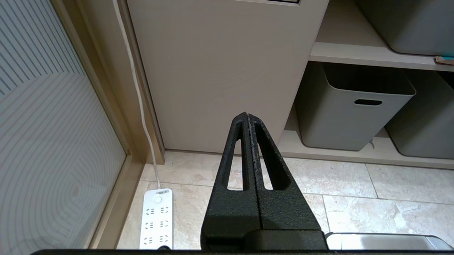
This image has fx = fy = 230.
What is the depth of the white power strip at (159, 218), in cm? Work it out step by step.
Physical size ≈ 9.7 cm
Edges: (142, 218), (172, 219)
Apparent size = √((172 − 142)² + (219 − 218)²) = 30 px
Distance = focal length × physical size / apparent size = 230 × 9.7 / 30 = 74.4 cm
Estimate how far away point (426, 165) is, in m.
0.897
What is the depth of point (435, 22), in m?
0.519
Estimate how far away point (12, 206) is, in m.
0.356
